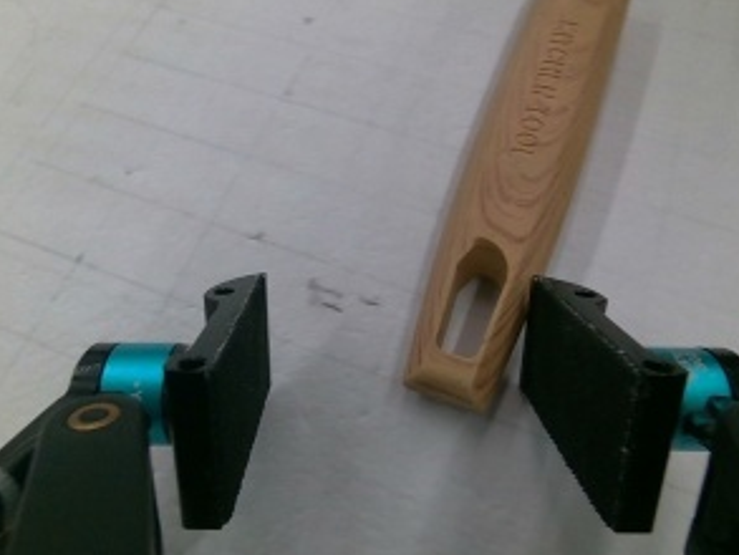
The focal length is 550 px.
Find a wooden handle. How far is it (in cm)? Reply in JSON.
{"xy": [528, 145], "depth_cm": 11.4}
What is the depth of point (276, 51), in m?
0.15
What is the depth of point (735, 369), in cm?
7.3
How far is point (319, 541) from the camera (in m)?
0.10
